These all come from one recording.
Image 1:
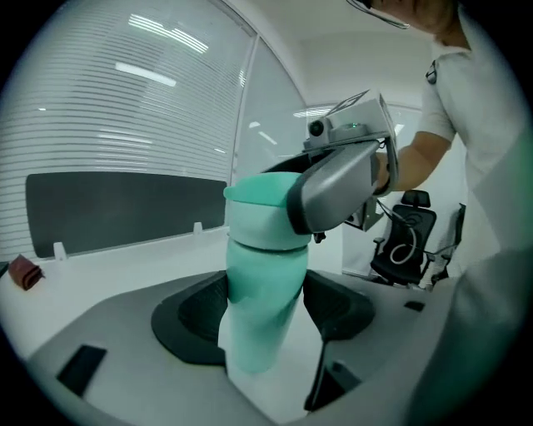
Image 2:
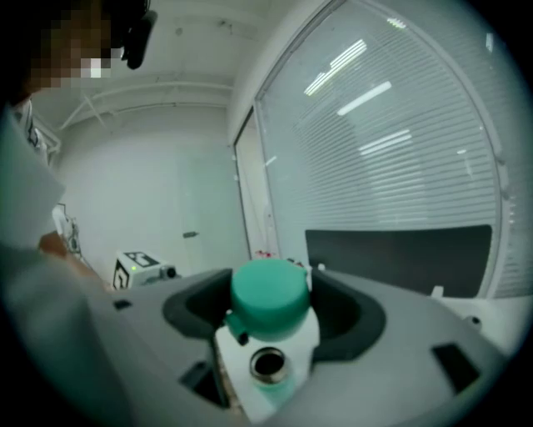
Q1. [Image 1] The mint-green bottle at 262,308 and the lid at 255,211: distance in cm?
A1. Around 6 cm, point to point.

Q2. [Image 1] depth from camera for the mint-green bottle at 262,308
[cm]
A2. 7 cm or so.

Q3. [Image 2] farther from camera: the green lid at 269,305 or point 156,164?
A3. The farther one is point 156,164.

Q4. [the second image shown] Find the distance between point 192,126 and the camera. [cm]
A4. Approximately 185 cm.

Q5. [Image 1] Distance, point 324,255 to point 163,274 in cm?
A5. I'd say 52 cm.

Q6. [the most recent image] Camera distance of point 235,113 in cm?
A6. Estimated at 165 cm.

